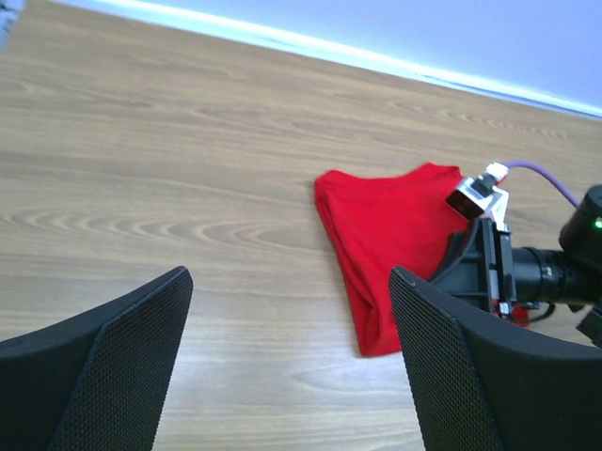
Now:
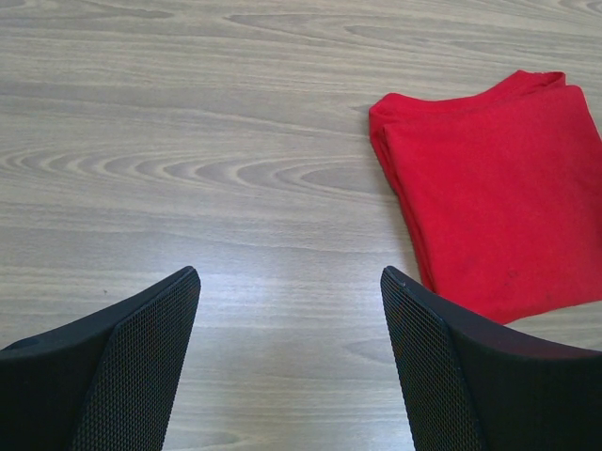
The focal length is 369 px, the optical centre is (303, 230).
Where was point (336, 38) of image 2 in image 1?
[284, 130]
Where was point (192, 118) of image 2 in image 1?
[166, 187]
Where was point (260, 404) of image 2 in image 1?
[219, 430]
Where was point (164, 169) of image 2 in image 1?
[140, 227]
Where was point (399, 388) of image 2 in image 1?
[339, 411]
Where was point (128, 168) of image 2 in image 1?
[108, 225]
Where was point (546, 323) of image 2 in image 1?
hidden
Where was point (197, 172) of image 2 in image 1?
[168, 230]
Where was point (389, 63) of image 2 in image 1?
[326, 150]
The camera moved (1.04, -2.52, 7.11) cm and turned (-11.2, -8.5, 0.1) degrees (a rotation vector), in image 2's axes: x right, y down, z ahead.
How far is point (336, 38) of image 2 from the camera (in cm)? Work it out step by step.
In image 1: (284, 130)
Lens distortion: small
Corrected for the turn = (284, 130) rotated by (11.2, 8.5, -0.1) degrees = (339, 46)
Shift in y = 46 − 38 = 8 px, too small to triangulate
Depth ≈ 37.5 cm
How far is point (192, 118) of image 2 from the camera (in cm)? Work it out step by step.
In image 1: (166, 187)
Lens distortion: small
Corrected for the turn = (166, 187) rotated by (11.2, 8.5, -0.1) degrees = (221, 115)
Shift in x = 221 − 192 = 29 px
Pixels from centre = 221 − 303 = -82 px
Depth = (focal length × move right − pixels from centre × move ahead) ÷ shift = (369 × 1.04 − (-82) × 7.11) ÷ 29 = (383.76 − (-583.02)) ÷ 29 = 966.78 ÷ 29 = 33.3 cm
